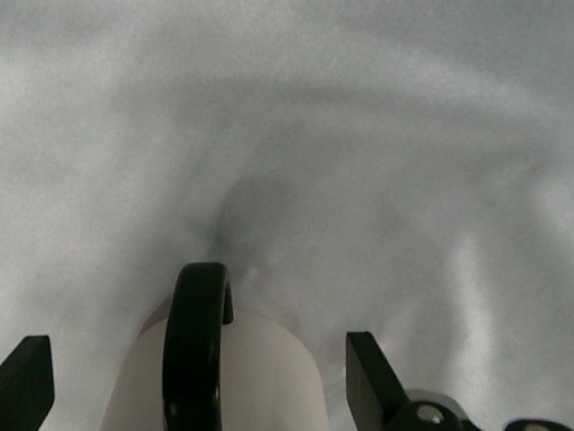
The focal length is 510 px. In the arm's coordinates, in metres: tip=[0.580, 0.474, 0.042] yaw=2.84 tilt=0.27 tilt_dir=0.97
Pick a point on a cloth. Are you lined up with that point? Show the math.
Cloth: at (339, 70)
Where the gripper would land: (200, 340)
Error right in the image: about 0.046 m
Error up in the image: about 0.077 m
Image right, in the arm's axes = (cos(yaw), sin(yaw)) = (cos(2.84), sin(2.84)) = (-0.955, 0.297)
Image up, in the arm's axes = (-sin(yaw), cos(yaw)) = (-0.297, -0.955)
Move = error right * image right + error up * image up = 0.046 * (-0.955, 0.297) + 0.077 * (-0.297, -0.955) = (-0.067, -0.060) m
New position = tip + move = (0.580, 0.474) + (-0.067, -0.060) = (0.513, 0.414) m
Distance to move = sqrt((-0.067)^2 + (-0.060)^2) = 0.090 m
Lined up (within 0.02 m)? 0.090 >= 0.02, so no
